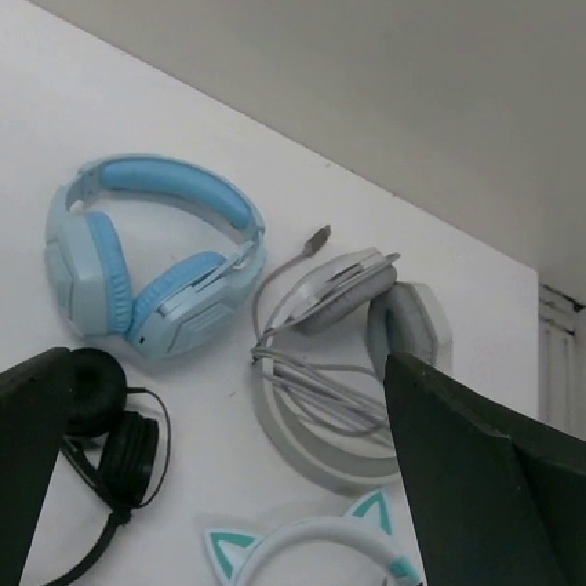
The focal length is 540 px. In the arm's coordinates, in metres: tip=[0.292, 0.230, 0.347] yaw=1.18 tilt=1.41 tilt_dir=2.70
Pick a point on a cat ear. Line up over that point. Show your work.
Cat ear: at (228, 548)
Spot straight below the gripper: (123, 513)
Offset right in the image ≈ 0.085 m
Offset up in the image ≈ -0.019 m
Image right, in the arm's axes = (cos(yaw), sin(yaw)) = (cos(1.18), sin(1.18)) = (0.381, 0.925)
Image up, in the arm's axes = (-sin(yaw), cos(yaw)) = (-0.925, 0.381)
Move = offset right * image right + offset up * image up = 0.085 * (0.381, 0.925) + (-0.019) * (-0.925, 0.381) = (0.050, 0.071) m
Goal = tip + move = (0.292, 0.230) + (0.050, 0.071) = (0.342, 0.301) m
Length of the move = sqrt(0.050^2 + 0.071^2) = 0.087 m
Already lined up (within 0.02 m)? 0.087 >= 0.02, so no
